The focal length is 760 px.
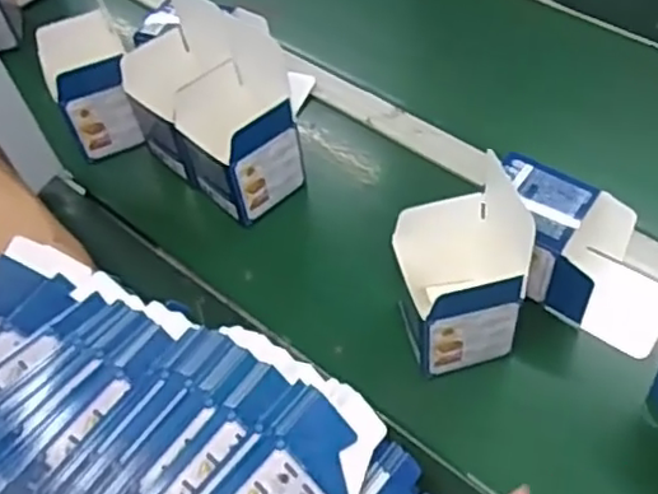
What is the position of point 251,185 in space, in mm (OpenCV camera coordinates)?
(-72, -59, 722)

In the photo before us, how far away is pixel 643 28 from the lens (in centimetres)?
84.3

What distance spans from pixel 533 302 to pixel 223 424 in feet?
1.00

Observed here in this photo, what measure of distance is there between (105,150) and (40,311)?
29.8cm

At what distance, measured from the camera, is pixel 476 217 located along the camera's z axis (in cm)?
61.2

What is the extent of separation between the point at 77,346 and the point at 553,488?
0.38 metres

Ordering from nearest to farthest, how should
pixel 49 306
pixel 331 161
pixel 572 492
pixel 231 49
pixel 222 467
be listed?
pixel 222 467, pixel 49 306, pixel 572 492, pixel 231 49, pixel 331 161

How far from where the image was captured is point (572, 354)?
25.62 inches

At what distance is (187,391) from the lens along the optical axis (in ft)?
1.73

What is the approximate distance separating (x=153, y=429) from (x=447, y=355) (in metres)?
0.24

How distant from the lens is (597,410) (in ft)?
2.08

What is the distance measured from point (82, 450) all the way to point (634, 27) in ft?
2.37

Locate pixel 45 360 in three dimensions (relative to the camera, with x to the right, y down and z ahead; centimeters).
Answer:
(-19.1, 7.6, 54.7)

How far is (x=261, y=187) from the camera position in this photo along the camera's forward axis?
0.74 meters

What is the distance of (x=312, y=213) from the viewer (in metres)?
0.78

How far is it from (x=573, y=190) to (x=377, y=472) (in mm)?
289

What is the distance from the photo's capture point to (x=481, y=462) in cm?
63.5

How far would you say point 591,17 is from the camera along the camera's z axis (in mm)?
865

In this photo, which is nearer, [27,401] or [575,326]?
[27,401]

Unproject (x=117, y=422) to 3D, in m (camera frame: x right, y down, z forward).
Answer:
(-0.135, 0.112, 0.521)

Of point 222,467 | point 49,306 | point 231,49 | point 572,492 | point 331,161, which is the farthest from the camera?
point 331,161

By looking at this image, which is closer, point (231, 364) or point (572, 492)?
point (231, 364)

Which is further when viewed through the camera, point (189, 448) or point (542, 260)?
point (542, 260)
